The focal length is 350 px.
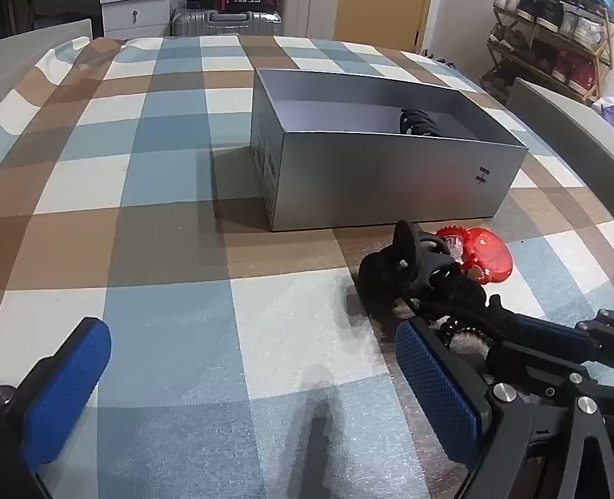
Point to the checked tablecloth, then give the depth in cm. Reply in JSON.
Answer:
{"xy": [140, 235], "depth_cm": 17.8}

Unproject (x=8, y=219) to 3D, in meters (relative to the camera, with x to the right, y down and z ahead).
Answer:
(-0.194, -0.017, 0.163)

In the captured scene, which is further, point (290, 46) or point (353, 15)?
point (353, 15)

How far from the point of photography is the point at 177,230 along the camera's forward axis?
0.185 metres

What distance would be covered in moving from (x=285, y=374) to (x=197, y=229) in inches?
3.79

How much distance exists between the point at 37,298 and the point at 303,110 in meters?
0.216

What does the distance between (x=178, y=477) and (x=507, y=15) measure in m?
1.931

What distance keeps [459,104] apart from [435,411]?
26.3 cm

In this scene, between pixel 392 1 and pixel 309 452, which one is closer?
pixel 309 452

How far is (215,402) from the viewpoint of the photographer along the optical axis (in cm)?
12.7

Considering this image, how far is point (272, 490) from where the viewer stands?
10.6cm

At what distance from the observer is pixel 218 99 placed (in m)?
0.310

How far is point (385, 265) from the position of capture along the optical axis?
0.165 metres

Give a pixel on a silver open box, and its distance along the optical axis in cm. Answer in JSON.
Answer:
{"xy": [386, 179], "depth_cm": 18.9}

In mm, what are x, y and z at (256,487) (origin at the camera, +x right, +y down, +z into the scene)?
(-15, 89, 106)

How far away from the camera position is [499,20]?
1.296 meters

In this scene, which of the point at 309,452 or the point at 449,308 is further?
the point at 449,308

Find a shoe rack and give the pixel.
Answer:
(555, 22)

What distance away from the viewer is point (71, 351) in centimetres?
7.6

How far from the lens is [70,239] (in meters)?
0.165
